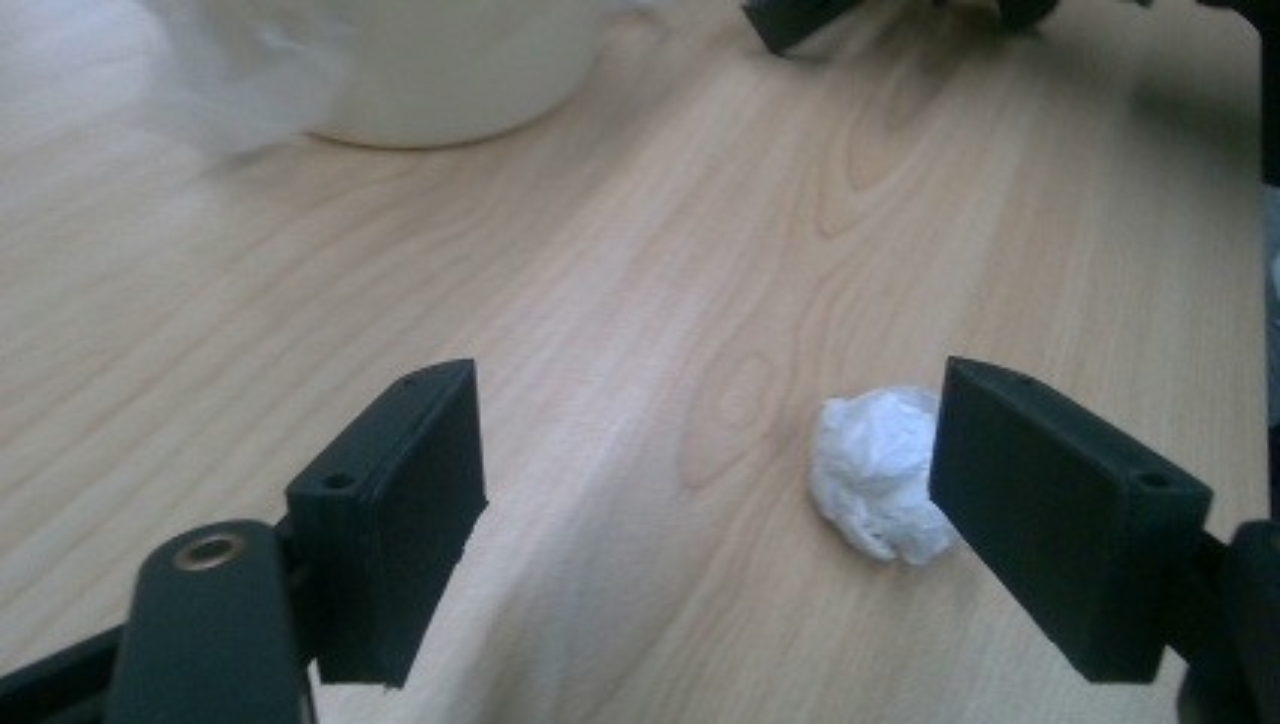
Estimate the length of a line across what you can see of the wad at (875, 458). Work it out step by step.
Actual span ≈ 3.6 cm
Opposite edges: (867, 393), (889, 560)
Span in the image = √((889 − 867)² + (560 − 393)²) = 168 px
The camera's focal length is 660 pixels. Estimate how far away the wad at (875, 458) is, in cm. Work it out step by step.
Distance from the camera = focal length × actual span / span in the image = 660 × 3.6 / 168 = 14.1 cm
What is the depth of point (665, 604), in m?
0.14
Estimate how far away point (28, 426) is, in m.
0.14
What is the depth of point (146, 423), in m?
0.14
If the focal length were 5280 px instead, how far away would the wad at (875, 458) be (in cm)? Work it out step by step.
Distance from the camera = focal length × actual span / span in the image = 5280 × 3.6 / 168 = 113.1 cm
